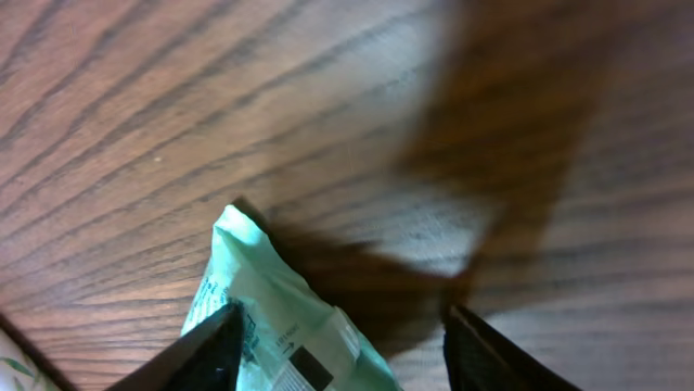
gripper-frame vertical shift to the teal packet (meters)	down by 0.004
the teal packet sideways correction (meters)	left by 0.008
